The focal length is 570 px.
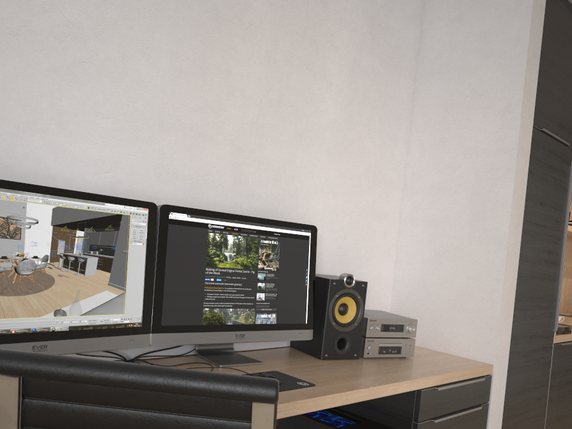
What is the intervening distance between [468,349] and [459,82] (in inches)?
52.3

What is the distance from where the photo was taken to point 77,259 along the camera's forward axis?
1.63 metres

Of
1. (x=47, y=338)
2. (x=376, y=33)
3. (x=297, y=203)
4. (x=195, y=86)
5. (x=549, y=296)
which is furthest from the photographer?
(x=549, y=296)

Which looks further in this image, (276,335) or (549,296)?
(549,296)

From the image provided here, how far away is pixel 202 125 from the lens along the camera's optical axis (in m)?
2.09

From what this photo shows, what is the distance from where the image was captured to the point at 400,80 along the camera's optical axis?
296cm

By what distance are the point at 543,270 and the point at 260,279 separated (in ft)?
5.49

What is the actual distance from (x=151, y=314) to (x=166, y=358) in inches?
10.1

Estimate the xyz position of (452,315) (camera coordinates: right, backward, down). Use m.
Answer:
(0.82, -2.76, 0.50)

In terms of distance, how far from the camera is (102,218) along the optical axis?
1.70 m

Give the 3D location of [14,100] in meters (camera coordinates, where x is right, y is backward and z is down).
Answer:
(-0.77, -1.63, -0.32)

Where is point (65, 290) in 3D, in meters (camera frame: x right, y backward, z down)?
(-0.62, -1.60, 0.21)

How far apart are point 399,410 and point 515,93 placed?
1552 millimetres

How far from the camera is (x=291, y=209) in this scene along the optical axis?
8.01ft

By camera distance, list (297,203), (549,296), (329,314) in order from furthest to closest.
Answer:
(549,296) → (297,203) → (329,314)

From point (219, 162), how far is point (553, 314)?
2099mm

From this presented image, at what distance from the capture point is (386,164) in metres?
2.92

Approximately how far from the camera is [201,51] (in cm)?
207

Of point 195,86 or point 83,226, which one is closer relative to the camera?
point 83,226

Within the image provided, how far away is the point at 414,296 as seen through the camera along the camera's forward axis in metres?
2.92

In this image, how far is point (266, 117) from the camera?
91.0 inches

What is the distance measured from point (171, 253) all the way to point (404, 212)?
1.52 m

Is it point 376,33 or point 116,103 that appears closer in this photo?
point 116,103
